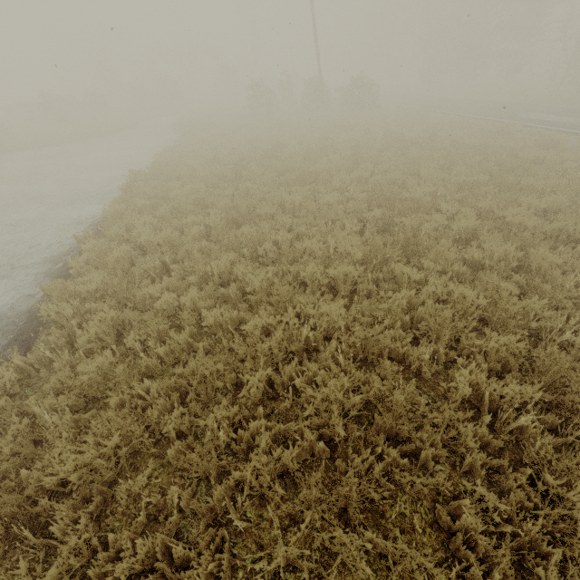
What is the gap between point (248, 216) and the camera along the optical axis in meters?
7.98

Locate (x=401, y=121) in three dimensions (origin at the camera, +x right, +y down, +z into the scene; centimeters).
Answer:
(668, -1012, 1745)

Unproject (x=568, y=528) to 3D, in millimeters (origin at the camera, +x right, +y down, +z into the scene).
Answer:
(2292, 1964, 2385)

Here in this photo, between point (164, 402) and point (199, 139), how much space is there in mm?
17351

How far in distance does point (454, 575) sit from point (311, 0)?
3031cm

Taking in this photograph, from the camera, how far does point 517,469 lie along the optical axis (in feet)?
9.93

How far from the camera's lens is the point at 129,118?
103ft

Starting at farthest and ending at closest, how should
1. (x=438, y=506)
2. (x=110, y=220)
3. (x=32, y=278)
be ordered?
(x=110, y=220), (x=32, y=278), (x=438, y=506)

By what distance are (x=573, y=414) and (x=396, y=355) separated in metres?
1.93

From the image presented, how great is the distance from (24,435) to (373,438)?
3960 millimetres

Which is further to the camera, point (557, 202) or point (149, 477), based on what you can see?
point (557, 202)

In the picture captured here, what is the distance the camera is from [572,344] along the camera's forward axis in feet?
14.0

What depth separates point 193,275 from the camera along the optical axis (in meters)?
5.74

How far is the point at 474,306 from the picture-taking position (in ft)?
14.6

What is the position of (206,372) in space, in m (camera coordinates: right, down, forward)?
(-1.01, 0.99, 3.50)

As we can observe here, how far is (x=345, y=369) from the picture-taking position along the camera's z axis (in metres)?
3.91

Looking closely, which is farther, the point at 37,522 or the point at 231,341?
the point at 231,341

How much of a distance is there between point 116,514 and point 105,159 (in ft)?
66.5

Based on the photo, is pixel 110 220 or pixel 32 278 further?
pixel 110 220

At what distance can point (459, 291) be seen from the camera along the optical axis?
14.9 ft

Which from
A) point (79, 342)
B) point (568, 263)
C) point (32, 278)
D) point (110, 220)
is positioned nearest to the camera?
point (79, 342)

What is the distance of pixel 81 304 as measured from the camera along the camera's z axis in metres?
5.16

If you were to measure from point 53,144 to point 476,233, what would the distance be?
1127 inches
